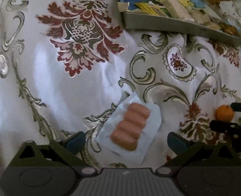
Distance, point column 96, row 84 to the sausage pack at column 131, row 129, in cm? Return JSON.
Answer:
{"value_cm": 7.7}
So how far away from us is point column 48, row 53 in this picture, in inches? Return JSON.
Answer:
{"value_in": 5.8}
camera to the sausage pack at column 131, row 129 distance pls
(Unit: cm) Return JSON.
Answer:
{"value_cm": 16.0}
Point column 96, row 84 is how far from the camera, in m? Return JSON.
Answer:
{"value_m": 0.176}
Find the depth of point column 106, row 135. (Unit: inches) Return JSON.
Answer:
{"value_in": 6.2}
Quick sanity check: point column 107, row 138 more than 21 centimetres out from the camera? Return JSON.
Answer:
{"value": false}
